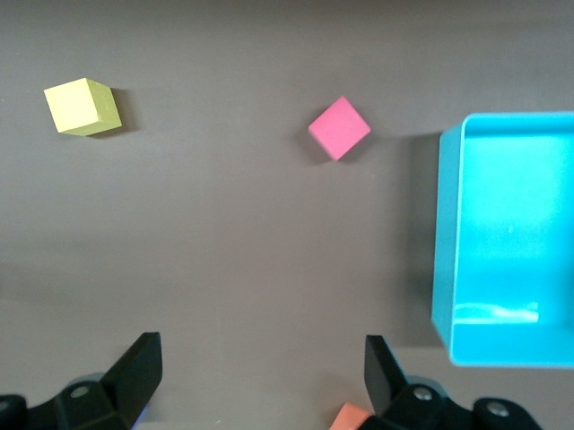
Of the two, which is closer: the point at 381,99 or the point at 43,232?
the point at 381,99

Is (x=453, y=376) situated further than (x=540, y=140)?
Yes

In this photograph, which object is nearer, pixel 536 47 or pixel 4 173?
pixel 536 47

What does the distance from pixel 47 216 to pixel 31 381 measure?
30.4cm

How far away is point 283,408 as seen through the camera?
592 millimetres

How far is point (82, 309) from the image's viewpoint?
0.586m

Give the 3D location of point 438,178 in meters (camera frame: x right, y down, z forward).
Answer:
(0.223, -0.057, 0.519)

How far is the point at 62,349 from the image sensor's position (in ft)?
1.969

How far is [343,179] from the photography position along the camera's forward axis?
0.528 metres

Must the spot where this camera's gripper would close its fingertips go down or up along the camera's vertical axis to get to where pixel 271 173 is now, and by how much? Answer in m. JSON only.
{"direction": "up", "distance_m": 0.126}

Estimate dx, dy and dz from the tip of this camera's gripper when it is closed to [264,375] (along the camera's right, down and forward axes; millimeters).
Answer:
(-32, 210, 421)

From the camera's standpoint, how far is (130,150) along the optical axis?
54.0cm

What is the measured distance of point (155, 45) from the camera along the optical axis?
51.4 cm

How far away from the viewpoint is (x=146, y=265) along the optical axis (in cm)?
56.7

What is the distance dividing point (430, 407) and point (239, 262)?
0.475 meters

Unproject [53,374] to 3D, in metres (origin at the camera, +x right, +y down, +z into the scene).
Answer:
(-0.418, 0.280, 0.609)

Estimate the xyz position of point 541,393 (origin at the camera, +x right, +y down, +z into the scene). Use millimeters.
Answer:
(410, 289, 560)

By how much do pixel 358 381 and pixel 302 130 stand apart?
16.50 inches

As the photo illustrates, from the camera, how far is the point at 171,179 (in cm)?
54.3

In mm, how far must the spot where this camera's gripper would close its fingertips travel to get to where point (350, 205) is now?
391

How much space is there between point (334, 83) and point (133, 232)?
0.391 meters

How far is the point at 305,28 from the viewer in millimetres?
499

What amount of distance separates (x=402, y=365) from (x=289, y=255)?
26.1 cm

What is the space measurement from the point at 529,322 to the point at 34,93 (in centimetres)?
85.2

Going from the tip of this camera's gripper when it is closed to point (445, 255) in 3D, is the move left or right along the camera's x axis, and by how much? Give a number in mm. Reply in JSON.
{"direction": "right", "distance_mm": 229}
